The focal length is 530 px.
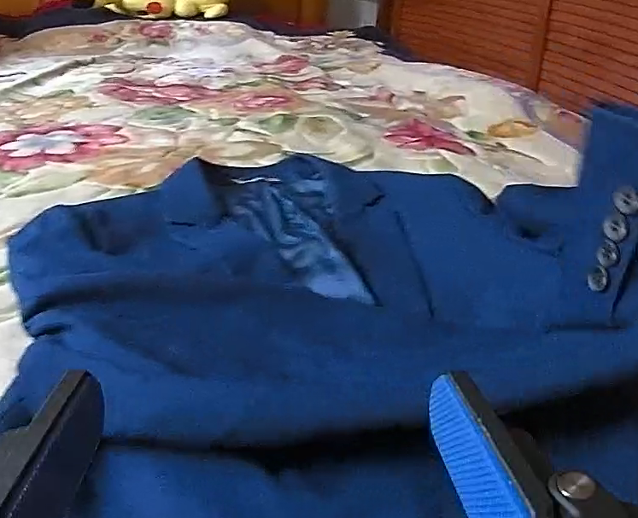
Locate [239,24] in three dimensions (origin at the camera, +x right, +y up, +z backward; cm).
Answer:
(-22.3, 69.3, -143.8)

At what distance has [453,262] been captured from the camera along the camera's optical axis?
0.416 m

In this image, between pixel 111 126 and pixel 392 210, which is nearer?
pixel 392 210

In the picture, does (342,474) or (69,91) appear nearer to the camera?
(342,474)

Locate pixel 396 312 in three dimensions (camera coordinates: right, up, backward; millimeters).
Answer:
(51, -35, -345)

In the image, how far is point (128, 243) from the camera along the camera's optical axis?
370 mm

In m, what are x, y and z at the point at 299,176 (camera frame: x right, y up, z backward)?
(-0.019, 0.083, -0.526)

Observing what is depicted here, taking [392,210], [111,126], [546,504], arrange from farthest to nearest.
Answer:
1. [111,126]
2. [392,210]
3. [546,504]

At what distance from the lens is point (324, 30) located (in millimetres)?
1713

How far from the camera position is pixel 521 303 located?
36.8cm

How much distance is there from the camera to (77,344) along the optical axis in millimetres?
237

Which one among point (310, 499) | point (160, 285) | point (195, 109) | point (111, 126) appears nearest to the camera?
point (310, 499)

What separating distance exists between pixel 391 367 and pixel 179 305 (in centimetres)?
12.6

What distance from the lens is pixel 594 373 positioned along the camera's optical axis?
0.222 m

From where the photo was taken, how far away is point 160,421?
0.211m

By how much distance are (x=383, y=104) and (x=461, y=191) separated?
0.446 meters

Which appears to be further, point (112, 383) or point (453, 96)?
point (453, 96)

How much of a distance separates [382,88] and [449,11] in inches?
22.45

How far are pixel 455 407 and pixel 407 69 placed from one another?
107.5 cm

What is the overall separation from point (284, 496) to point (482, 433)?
134mm

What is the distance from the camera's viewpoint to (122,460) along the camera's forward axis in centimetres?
20.3

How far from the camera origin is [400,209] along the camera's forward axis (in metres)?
0.482

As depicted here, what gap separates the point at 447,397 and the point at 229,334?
203 millimetres
